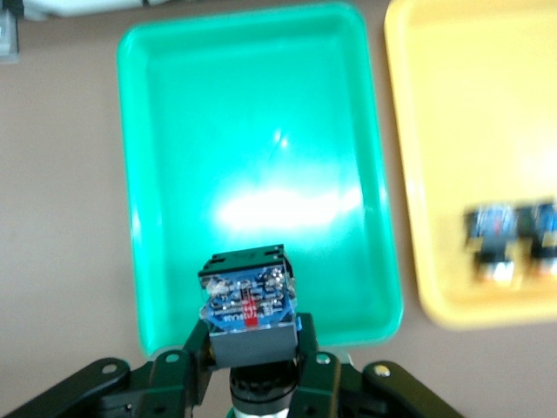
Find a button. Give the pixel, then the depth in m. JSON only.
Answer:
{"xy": [248, 305], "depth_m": 0.132}

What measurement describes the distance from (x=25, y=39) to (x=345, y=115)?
357 mm

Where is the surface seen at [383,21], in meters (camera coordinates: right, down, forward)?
(0.111, -0.204, 0.360)

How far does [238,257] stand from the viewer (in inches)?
5.93

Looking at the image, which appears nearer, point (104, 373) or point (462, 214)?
point (104, 373)

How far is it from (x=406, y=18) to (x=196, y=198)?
0.286 metres

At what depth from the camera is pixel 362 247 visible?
34.5cm

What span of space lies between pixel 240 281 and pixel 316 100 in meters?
0.270

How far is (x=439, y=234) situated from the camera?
346 mm

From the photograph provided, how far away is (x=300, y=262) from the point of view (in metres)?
0.345

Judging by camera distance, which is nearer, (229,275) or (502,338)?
(229,275)

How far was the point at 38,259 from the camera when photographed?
0.349 metres

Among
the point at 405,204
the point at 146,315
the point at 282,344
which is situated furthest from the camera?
the point at 405,204

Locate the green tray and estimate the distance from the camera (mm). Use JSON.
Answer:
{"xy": [252, 147], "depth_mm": 354}

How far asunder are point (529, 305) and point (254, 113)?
1.084 ft

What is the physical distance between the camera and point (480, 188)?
13.75 inches

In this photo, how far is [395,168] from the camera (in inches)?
13.72

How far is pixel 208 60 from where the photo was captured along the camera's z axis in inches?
14.16

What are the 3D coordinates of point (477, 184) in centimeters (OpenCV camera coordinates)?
(20.6, -2.7, 35.0)
